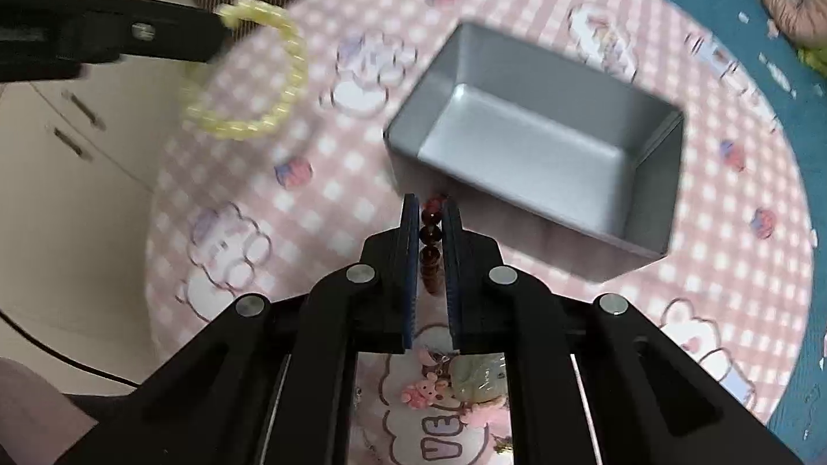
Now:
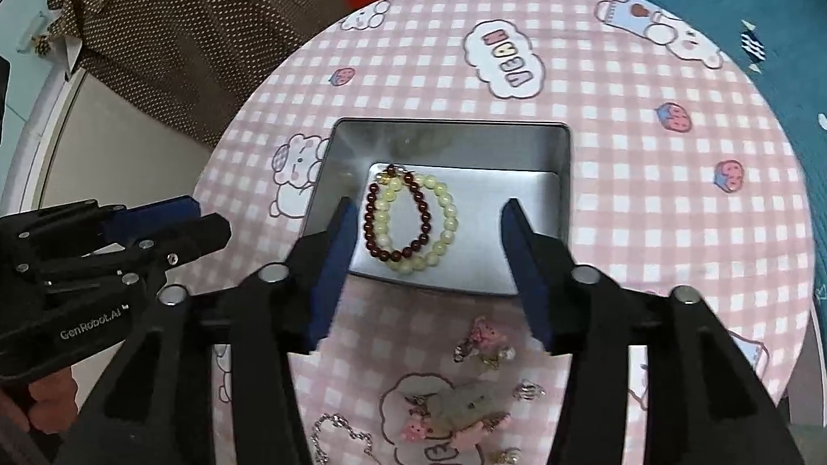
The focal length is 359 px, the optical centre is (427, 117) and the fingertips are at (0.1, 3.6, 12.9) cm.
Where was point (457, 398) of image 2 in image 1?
[487, 364]
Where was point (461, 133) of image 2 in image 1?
[575, 81]
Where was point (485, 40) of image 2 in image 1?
[589, 20]
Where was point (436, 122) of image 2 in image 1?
[563, 60]
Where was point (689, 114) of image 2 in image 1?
[745, 157]
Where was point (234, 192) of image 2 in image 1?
[279, 68]
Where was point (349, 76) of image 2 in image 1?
[447, 0]
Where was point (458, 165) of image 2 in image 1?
[545, 114]
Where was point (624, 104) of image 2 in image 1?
[698, 125]
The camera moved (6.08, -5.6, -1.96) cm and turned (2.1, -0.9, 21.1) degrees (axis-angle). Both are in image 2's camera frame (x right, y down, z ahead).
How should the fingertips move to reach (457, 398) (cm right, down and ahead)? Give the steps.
Match in image 1: (487, 364)
Lens distortion: too large to triangulate
Depth by eye: about 17.0 cm
Right of the camera: about 1.8 cm
Down from the camera: about 17.4 cm
Offset = (right, down, depth) - fingertips = (1.8, 17.4, 17.0) - (0.1, 3.6, 12.9) = (1.7, 13.8, 4.1) cm
Would closing now pinch that exact spot? no
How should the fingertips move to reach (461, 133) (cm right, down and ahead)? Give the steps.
Match in image 1: (575, 81)
Lens distortion: too large to triangulate
Depth by eye: about 21.2 cm
Right of the camera = (x - centre x) * depth / focal length = (461 - 427) * 21.2 / 359 = 2.0 cm
Down from the camera = (y - centre y) * depth / focal length = (133 - 117) * 21.2 / 359 = 0.9 cm
Offset = (right, down, depth) - fingertips = (2.0, 0.9, 21.2) - (0.1, 3.6, 12.9) = (1.9, -2.7, 8.3) cm
Would closing now pinch that exact spot? no
